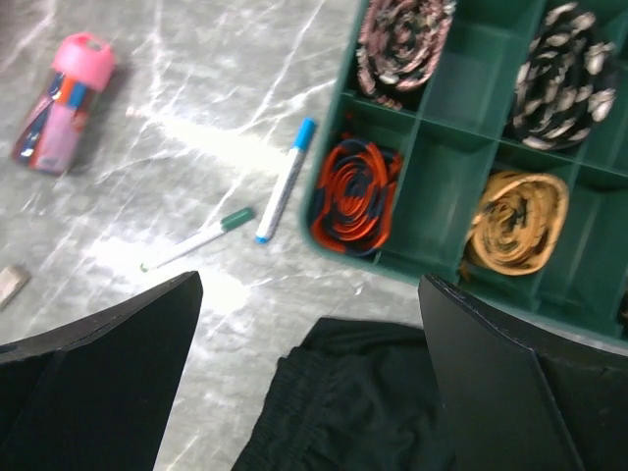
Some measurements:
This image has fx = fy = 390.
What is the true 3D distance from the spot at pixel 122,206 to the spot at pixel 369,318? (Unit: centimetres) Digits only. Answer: 26.7
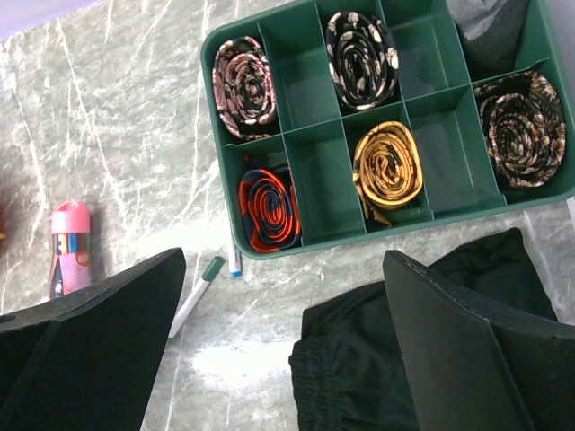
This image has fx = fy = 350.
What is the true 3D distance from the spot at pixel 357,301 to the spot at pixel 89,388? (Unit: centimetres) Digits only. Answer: 32.4
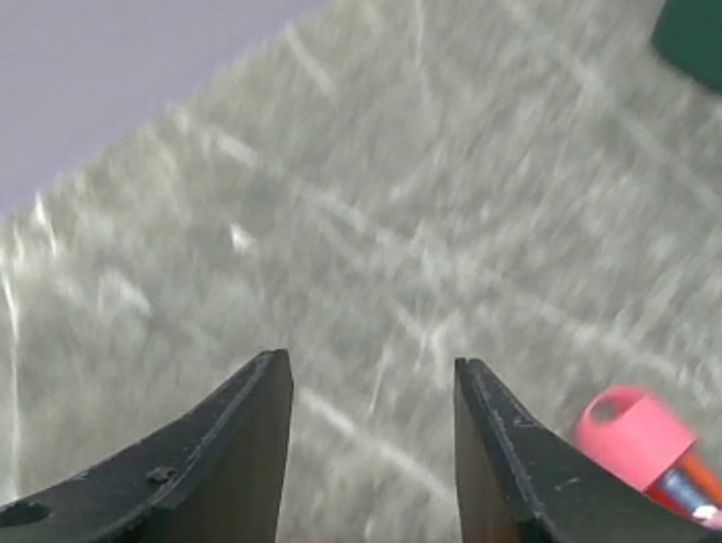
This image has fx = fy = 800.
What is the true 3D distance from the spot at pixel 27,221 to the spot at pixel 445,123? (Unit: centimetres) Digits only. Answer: 22.9
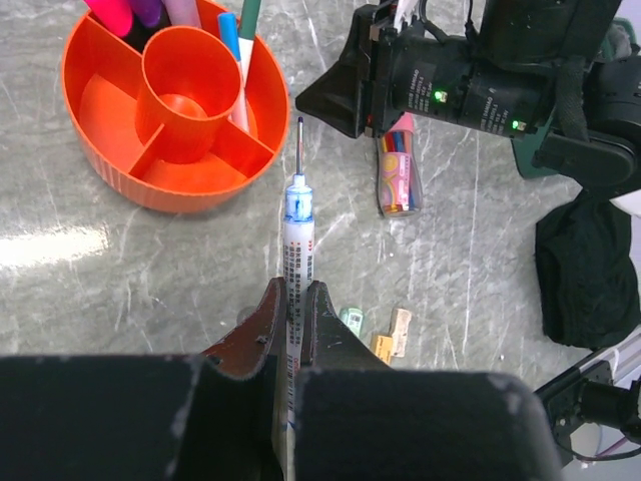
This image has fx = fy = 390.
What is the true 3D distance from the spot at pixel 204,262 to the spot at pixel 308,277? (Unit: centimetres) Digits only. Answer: 23.9
